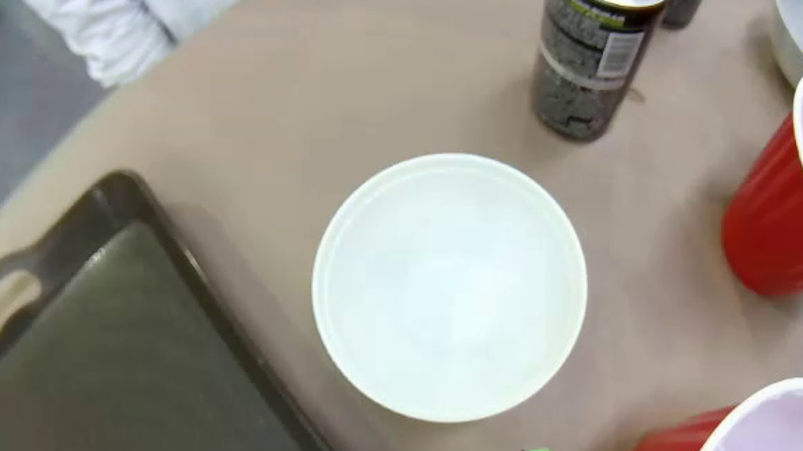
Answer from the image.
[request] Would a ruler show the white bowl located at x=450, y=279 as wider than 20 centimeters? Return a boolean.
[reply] false
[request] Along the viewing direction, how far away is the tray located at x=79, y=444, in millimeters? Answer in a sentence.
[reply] The camera is separated from the tray located at x=79, y=444 by 256 millimeters.
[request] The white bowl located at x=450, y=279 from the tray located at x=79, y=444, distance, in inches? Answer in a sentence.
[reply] The distance of the white bowl located at x=450, y=279 from the tray located at x=79, y=444 is about 9.2 inches.
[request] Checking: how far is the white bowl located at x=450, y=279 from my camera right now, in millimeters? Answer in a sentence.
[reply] The range from the camera to the white bowl located at x=450, y=279 is 238 millimeters.
